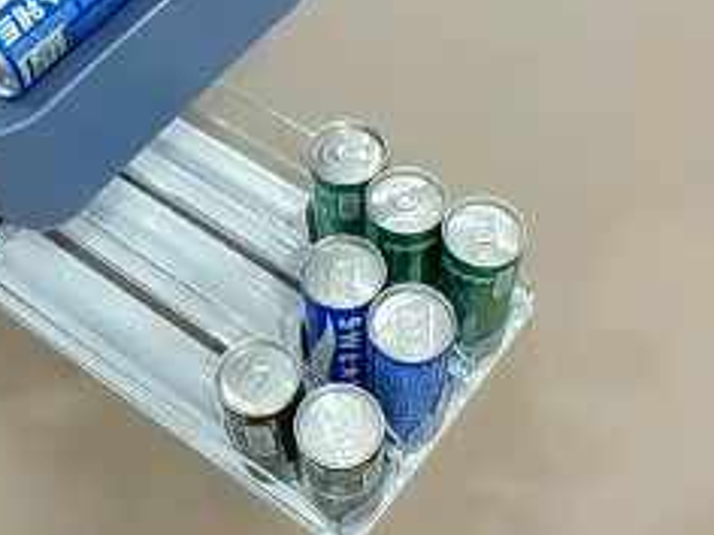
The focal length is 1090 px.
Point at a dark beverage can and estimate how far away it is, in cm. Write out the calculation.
Pixel: (482, 225)
Edge pixels: (443, 273), (518, 273)
Apparent size = 518 - 443 = 75 px
Real size ≈ 4.7 cm
Depth = focal length · real size / apparent size = 1090 · 4.7 / 75 = 68.3 cm
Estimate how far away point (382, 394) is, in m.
0.674
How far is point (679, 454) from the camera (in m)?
0.729
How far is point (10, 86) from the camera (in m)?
0.620
